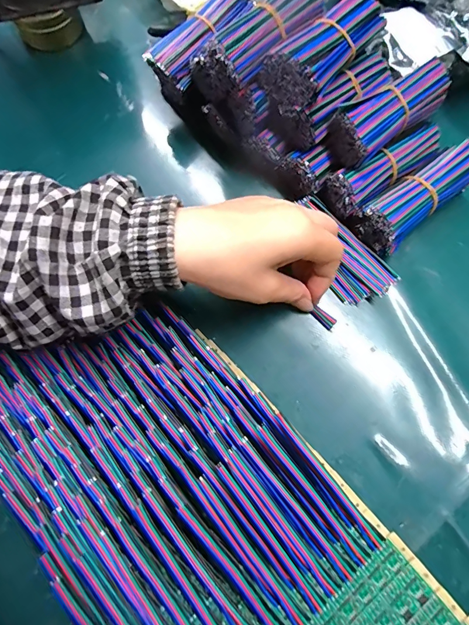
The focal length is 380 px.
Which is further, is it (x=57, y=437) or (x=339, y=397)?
(x=339, y=397)

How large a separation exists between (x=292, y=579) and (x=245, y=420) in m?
0.092

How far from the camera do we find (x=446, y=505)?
0.843ft

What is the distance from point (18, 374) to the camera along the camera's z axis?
27.3cm

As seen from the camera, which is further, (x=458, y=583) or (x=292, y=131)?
(x=292, y=131)

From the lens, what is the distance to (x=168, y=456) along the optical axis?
23.3 centimetres

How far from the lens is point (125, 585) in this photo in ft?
0.750

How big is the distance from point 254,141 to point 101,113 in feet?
1.031

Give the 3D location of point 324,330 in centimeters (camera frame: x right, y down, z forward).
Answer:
(7.0, 1.3, 29.2)

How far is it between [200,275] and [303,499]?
0.152 m

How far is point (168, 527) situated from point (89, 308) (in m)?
0.141

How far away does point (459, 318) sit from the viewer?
295 millimetres

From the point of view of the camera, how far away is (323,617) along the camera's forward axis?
21.5 cm

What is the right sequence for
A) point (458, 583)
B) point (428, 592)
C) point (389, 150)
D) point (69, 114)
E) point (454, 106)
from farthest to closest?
point (69, 114)
point (454, 106)
point (389, 150)
point (458, 583)
point (428, 592)

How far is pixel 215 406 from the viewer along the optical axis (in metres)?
0.243

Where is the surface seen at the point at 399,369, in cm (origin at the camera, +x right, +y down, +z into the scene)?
(12.4, 4.2, 28.3)

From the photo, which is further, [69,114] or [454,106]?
[69,114]

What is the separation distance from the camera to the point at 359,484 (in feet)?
0.853

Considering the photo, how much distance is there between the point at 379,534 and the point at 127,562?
151mm

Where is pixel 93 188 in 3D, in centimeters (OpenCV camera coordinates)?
(-8.4, -7.4, 22.2)

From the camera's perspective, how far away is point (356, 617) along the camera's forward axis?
0.214 meters

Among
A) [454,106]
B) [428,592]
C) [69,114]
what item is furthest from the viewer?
[69,114]

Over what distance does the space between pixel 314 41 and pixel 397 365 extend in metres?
0.243
